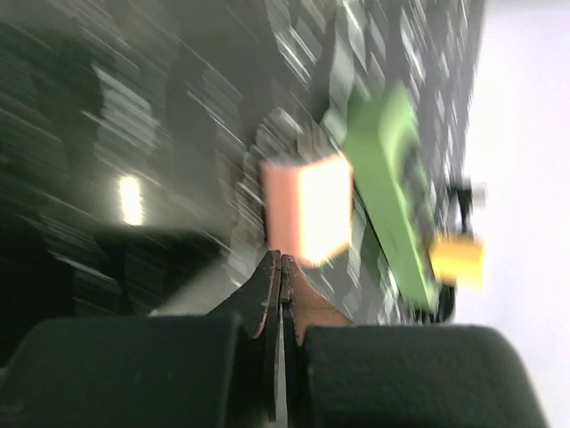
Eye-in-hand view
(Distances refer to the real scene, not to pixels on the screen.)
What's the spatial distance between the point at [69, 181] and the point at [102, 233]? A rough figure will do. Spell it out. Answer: two centimetres
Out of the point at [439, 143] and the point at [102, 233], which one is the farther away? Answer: the point at [439, 143]
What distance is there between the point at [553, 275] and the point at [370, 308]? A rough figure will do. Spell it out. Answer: thirty-eight centimetres
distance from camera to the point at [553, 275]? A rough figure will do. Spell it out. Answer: fifty-one centimetres
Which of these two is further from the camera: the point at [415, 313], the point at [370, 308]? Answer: the point at [415, 313]
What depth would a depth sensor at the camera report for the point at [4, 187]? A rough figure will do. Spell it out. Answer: eight centimetres
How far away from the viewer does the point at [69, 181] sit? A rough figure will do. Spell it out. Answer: ten centimetres
